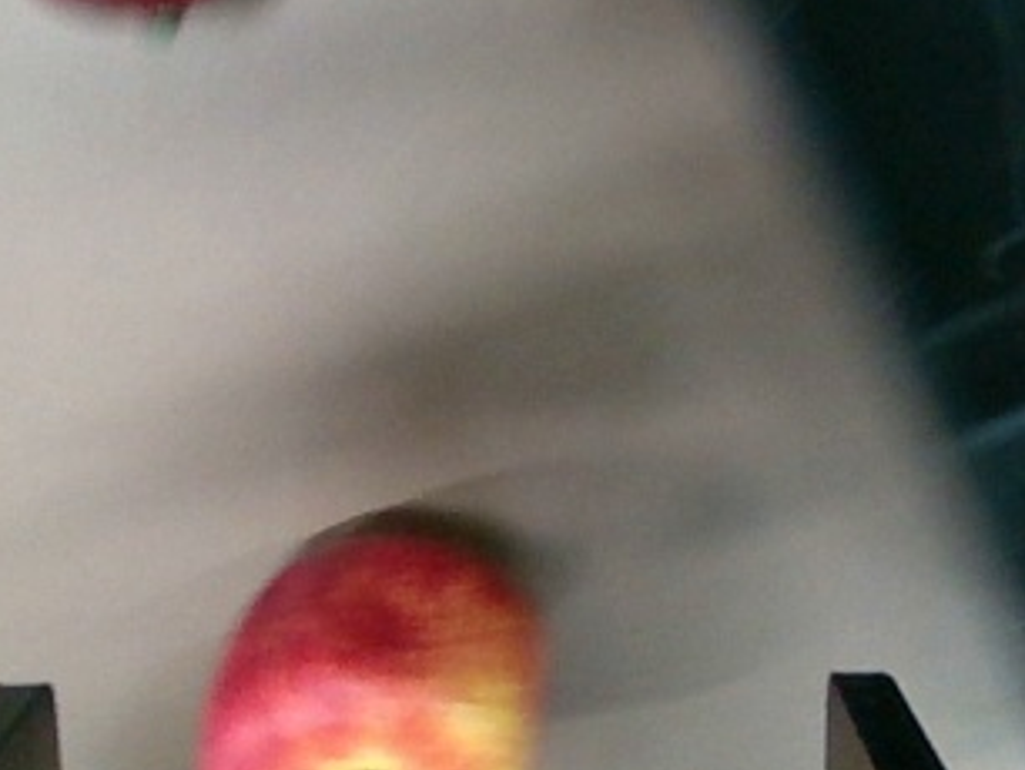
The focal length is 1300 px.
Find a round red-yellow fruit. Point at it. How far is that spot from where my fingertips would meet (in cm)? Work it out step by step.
Where the fingertips would meet: at (451, 709), depth ≈ 16.4 cm
Round red-yellow fruit: at (370, 721), depth ≈ 24.4 cm
Forward = object depth − fingertip depth = 24.4 − 16.4 = 8.0 cm
Right of the fingertips ≈ -2.0 cm
Down from the fingertips ≈ 3.2 cm
Distance = √(forward² + right² + down²) = √(8.0² + (-2.0)² + 3.2²) = 8.8 cm
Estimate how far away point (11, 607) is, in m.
0.301
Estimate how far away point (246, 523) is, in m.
0.295
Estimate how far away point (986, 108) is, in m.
0.264
